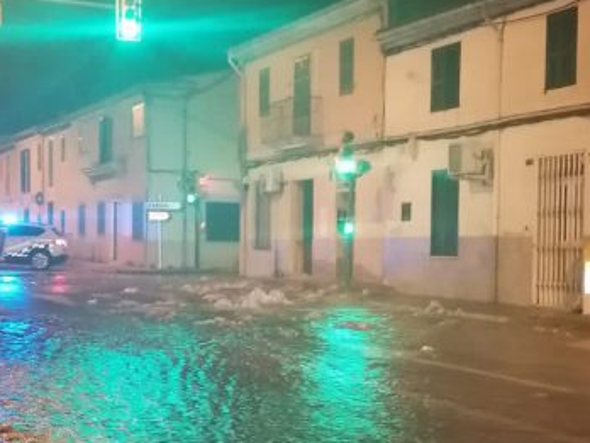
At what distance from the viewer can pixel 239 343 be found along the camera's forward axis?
43.6 feet

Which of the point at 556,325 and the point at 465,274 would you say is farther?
the point at 465,274

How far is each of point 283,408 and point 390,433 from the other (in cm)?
140

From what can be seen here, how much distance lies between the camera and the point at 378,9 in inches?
966

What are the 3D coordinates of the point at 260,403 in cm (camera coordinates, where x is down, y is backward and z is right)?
(171, -897, -32)

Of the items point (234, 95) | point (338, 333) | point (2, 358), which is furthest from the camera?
point (234, 95)

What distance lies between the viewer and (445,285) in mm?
22215

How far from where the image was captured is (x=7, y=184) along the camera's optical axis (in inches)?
2430

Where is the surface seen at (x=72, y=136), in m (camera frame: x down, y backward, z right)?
(-4.20, -47.98, -10.99)

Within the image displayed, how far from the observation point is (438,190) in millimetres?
22903

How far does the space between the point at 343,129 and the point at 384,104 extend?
217 cm

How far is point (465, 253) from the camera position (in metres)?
21.5

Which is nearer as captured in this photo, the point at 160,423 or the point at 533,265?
the point at 160,423

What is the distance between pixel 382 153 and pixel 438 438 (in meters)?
17.9

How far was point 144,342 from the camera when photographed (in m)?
13.5

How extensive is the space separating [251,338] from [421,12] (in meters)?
13.2

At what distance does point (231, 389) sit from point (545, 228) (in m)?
11.1

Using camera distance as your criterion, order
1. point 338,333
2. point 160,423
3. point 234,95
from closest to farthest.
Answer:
point 160,423
point 338,333
point 234,95

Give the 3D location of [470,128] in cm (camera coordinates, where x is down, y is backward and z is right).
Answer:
(-212, -2129, 399)

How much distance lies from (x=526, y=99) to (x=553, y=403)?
1179 cm

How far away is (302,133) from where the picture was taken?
28.1 m

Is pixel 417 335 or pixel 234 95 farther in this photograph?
pixel 234 95

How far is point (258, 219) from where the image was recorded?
32102mm
